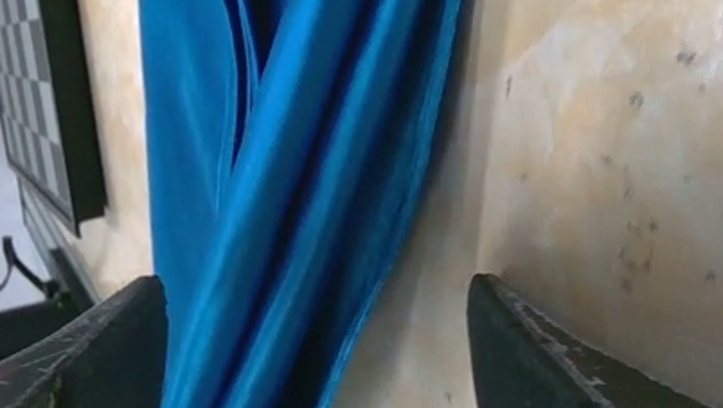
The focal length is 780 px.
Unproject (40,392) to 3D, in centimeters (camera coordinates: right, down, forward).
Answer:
(-3.7, 2.2, 8.8)

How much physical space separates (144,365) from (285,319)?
0.048 metres

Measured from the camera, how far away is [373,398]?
203mm

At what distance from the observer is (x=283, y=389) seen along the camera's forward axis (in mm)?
182

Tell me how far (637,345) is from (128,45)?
0.285 m

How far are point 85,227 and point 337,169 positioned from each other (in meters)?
0.428

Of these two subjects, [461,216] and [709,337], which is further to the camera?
[461,216]

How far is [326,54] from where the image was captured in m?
0.147

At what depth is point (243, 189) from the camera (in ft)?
0.532

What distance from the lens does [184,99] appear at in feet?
0.832

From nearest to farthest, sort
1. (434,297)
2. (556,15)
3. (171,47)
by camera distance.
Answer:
(556,15), (434,297), (171,47)

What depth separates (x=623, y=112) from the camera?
0.115 metres

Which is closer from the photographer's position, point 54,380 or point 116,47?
point 54,380

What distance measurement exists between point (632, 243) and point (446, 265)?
4.9 centimetres

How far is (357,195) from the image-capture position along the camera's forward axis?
0.527ft

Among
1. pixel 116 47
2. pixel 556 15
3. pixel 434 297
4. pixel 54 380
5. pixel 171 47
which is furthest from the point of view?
pixel 116 47

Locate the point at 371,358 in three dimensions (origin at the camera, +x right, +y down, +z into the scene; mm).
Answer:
(2, 39, 200)

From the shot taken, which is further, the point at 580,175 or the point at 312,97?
the point at 312,97

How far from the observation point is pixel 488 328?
0.431 ft

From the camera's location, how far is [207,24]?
228 mm

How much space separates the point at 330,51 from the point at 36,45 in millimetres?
344

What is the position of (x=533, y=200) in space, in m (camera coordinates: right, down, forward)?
(0.030, -0.001, 0.136)
